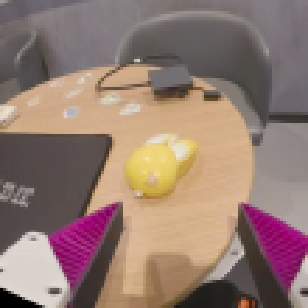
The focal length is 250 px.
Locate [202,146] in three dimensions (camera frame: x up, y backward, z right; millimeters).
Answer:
(9, -336, 68)

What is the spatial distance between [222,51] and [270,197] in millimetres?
806

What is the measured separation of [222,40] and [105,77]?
74.7 centimetres

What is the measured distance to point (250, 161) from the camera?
0.305m

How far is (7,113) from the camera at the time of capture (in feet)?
1.464

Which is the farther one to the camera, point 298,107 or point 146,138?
point 298,107

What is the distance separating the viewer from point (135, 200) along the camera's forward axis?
0.287 m

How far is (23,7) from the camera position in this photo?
1.315 metres

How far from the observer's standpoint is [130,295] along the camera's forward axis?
0.205 m

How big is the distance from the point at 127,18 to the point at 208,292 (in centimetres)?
141.9

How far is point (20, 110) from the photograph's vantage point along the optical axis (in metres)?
0.481

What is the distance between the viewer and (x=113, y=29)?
1347mm

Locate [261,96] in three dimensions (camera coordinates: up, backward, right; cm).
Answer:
(22.9, -92.0, 44.2)

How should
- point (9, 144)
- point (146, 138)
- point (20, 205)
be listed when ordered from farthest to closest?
point (9, 144), point (146, 138), point (20, 205)

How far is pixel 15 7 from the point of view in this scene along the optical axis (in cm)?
132.0

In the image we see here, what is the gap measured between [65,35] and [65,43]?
6.4cm

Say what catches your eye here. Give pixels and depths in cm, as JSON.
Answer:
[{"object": "tabletop", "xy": [146, 228], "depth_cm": 25.8}, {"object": "yellow mouse", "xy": [161, 163], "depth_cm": 27.9}]

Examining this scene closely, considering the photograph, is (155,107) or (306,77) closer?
(155,107)
